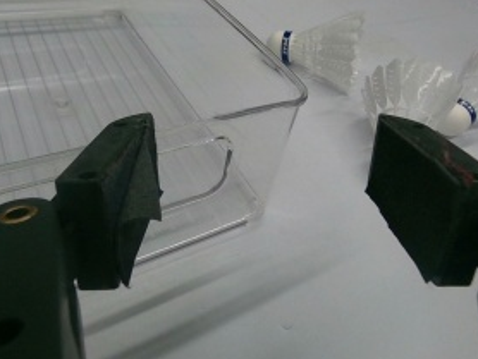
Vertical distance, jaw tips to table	8.4 cm
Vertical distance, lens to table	15.4 cm
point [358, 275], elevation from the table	0.0 cm
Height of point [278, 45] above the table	1.7 cm
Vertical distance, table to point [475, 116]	2.1 cm
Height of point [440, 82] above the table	5.1 cm
